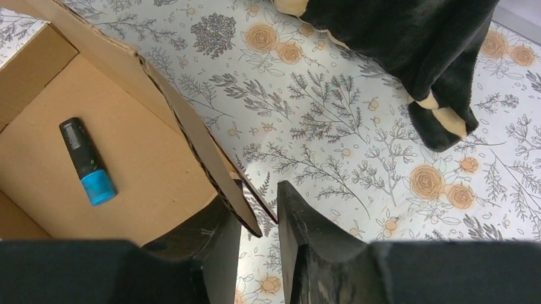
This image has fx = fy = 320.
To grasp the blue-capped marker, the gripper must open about 2.7 cm.
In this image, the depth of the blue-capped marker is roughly 35.3 cm.
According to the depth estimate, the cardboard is 39.0 cm from the camera.
